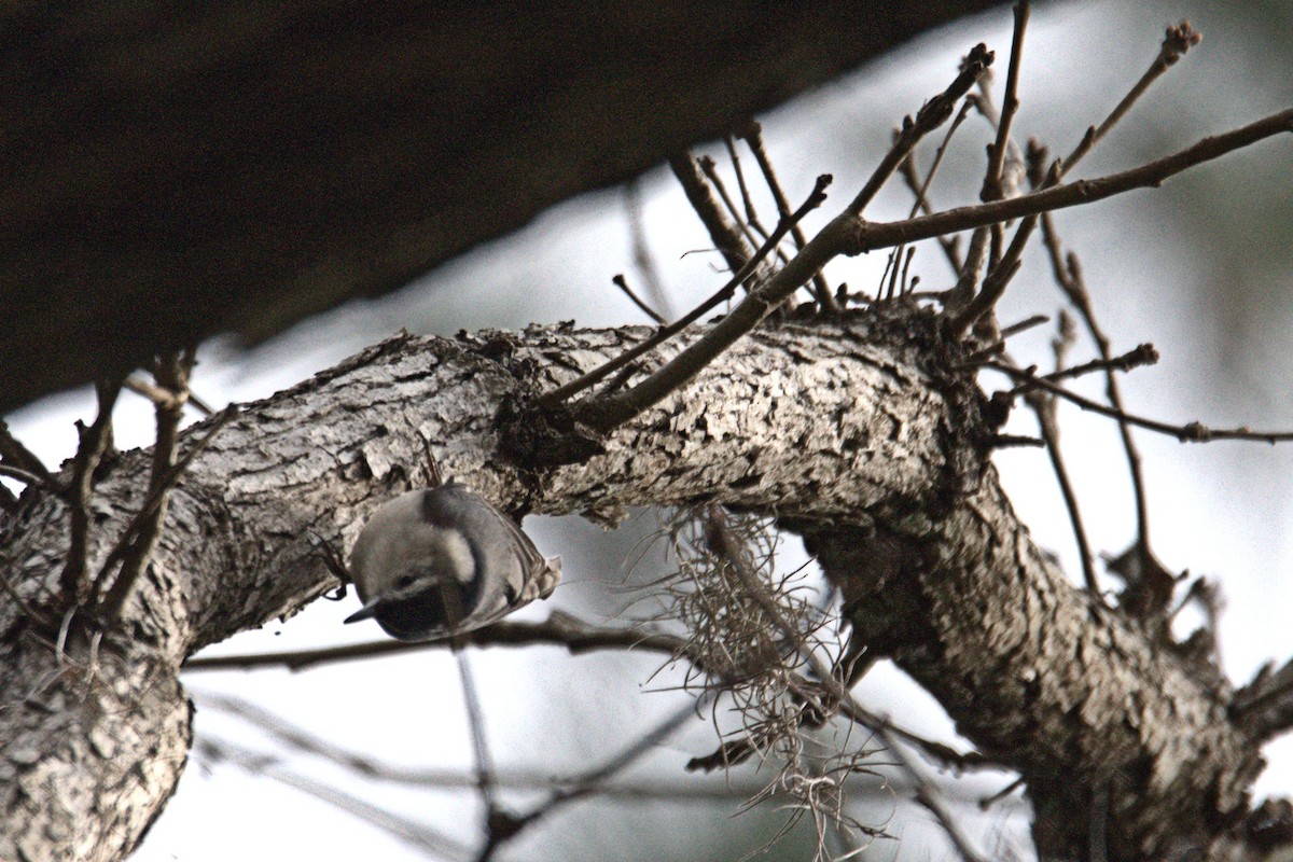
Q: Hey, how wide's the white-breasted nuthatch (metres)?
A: Around 0.059 m, I'd say.
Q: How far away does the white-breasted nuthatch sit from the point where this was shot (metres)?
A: It's about 0.640 m away.
